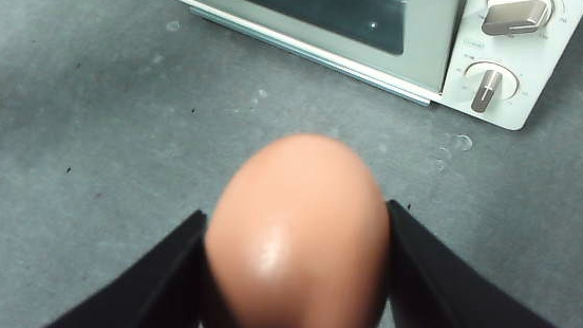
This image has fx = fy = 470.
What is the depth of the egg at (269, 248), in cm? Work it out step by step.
True size ≈ 3.8 cm
Edges: (205, 248), (388, 248)
Size in pixels = 388 - 205 = 183 px
Distance = focal length · true size / size in pixels = 470 · 3.8 / 183 = 9.8 cm
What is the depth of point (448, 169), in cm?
38.8
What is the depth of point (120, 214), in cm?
39.7
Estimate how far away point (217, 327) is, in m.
0.093
